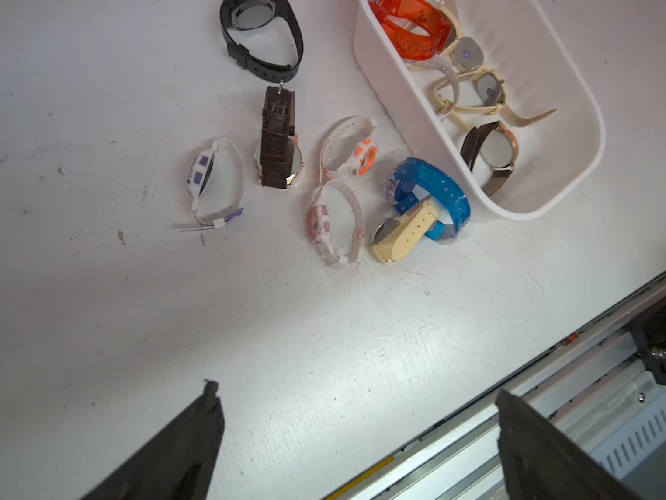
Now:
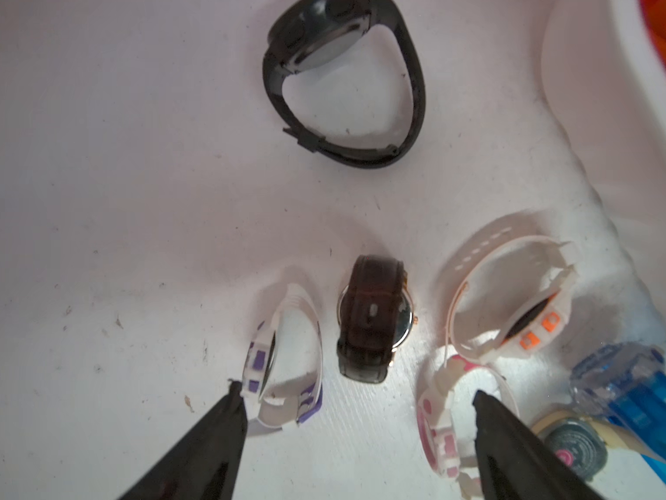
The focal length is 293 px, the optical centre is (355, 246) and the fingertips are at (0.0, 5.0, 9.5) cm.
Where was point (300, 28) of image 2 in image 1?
out of view
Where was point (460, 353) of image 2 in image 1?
[326, 171]
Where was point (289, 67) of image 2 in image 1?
[232, 17]
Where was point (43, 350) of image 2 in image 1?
out of view
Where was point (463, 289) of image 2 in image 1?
[328, 150]
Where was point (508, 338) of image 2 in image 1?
[349, 157]
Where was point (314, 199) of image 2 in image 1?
[240, 96]
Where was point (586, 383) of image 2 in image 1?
[389, 186]
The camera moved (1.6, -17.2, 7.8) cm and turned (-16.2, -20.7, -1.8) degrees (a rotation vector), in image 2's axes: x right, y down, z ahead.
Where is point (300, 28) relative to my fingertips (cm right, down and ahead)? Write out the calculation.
Same point in image 1: out of view, so can't triangulate
Depth by eye ≈ 10.7 cm
Right of the camera ≈ -2.0 cm
Down from the camera ≈ -7.5 cm
From the fingertips = (right, down, depth) - fingertips = (-2.0, -7.5, 10.7) - (0.0, 5.0, 9.5) = (-2.0, -12.5, 1.2) cm
Would closing now pinch that exact spot? no
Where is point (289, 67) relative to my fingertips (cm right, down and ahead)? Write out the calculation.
Same point in image 1: (232, 17)
Lens distortion: small, but non-square pixels can throw off triangulation
Depth by eye ≈ 12.2 cm
Right of the camera ≈ -2.8 cm
Down from the camera ≈ -7.0 cm
From the fingertips = (right, down, depth) - fingertips = (-2.8, -7.0, 12.2) - (0.0, 5.0, 9.5) = (-2.8, -12.0, 2.7) cm
Would closing now pinch that exact spot? no
